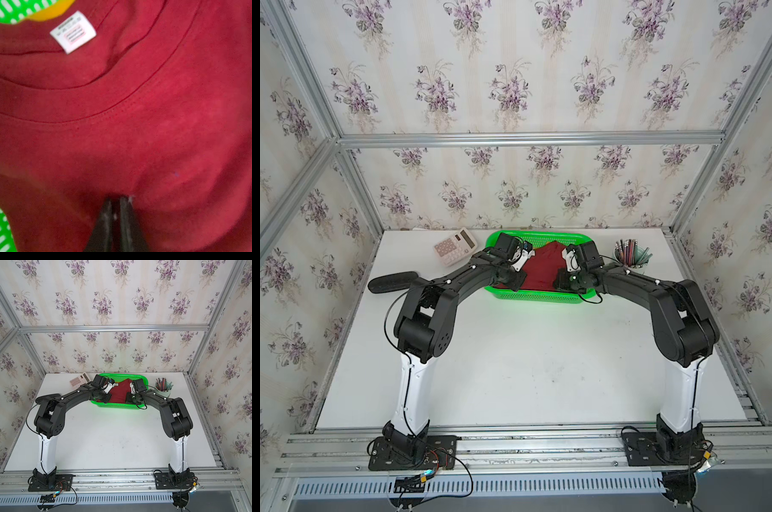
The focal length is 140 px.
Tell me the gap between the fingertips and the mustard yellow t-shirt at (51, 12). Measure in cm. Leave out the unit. 14.3
